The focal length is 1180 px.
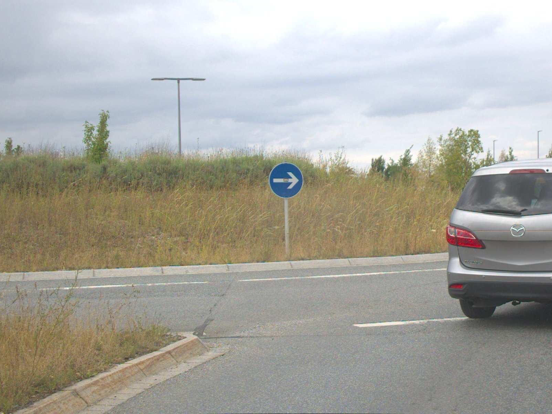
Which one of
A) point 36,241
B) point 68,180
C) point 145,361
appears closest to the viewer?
point 145,361

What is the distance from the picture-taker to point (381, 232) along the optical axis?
22.2 m

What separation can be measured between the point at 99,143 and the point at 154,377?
20.1 metres

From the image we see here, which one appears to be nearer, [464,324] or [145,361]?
[145,361]

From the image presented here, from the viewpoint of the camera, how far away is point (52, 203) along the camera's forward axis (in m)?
22.3

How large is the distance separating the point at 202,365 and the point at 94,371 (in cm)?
116

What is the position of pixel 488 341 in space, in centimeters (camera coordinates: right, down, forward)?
(189, 120, 1054)

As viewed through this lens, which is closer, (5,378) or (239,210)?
(5,378)

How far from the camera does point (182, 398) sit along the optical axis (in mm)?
8140

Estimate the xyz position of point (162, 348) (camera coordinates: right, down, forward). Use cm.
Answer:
(-92, 114, 959)

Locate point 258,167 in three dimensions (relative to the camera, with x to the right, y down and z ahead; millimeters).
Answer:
(-397, -875, 26550)

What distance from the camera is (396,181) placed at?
29.7m

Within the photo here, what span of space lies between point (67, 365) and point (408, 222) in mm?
15424

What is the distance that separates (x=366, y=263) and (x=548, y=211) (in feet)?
24.2

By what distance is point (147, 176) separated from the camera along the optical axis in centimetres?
2456

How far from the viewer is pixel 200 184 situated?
23.8 metres

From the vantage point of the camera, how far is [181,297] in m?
14.6

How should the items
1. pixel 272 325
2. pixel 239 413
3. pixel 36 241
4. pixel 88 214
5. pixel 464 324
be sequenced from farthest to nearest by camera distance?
pixel 88 214 → pixel 36 241 → pixel 272 325 → pixel 464 324 → pixel 239 413

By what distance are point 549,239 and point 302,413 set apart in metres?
3.81

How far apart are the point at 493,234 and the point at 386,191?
53.9ft

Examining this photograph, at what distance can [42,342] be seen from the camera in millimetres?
8967

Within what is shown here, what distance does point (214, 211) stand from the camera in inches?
881

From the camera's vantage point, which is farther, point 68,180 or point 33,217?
point 68,180
